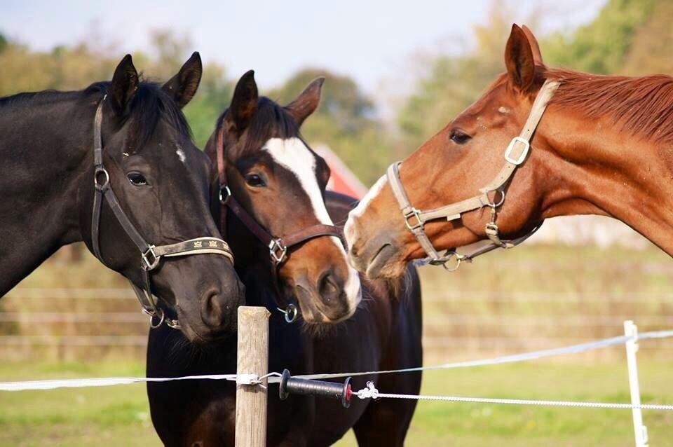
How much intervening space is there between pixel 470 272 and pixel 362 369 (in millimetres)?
20884

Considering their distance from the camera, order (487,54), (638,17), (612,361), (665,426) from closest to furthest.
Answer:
(665,426)
(612,361)
(638,17)
(487,54)

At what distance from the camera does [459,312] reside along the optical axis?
1131 inches

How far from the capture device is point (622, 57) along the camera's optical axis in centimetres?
5959

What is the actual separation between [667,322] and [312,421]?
20172 mm

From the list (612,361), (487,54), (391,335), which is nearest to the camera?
(391,335)

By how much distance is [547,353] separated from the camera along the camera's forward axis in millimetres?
8086

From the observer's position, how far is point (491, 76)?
232 feet

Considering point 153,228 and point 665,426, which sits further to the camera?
point 665,426

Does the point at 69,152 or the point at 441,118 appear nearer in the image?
the point at 69,152

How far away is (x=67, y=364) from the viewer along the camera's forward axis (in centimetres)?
2578

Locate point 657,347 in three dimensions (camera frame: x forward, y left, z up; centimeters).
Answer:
(2677, -557, -216)

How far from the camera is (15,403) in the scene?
2072cm

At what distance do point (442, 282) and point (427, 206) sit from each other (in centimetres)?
2353

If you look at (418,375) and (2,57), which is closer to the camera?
(418,375)

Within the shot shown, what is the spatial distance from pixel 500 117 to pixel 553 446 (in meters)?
9.95

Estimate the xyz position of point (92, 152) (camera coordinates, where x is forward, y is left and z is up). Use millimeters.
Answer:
(6527, 1032, 301)

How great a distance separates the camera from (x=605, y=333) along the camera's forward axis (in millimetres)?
27062

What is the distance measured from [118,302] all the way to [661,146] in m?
22.3

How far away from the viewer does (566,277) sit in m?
28.6

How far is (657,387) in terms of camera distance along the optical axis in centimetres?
2102

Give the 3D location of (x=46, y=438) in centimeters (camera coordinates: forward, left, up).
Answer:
(1620, 304, -226)

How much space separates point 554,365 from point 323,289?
20.7 meters
